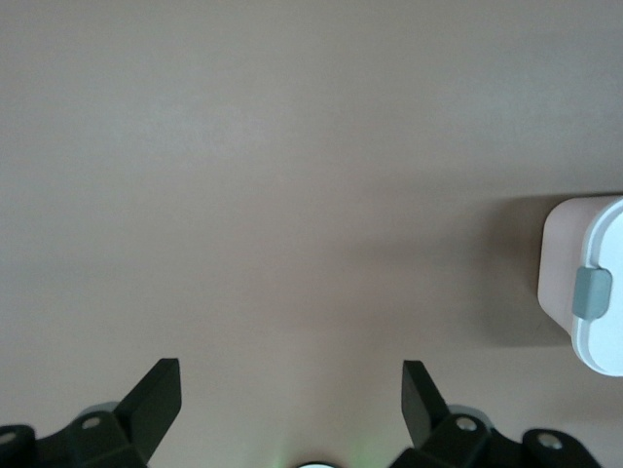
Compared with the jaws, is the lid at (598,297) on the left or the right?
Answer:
Right.
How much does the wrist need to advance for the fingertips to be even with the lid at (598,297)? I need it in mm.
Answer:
282 millimetres.
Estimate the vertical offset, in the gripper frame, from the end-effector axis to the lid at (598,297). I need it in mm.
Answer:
Down 34 millimetres.
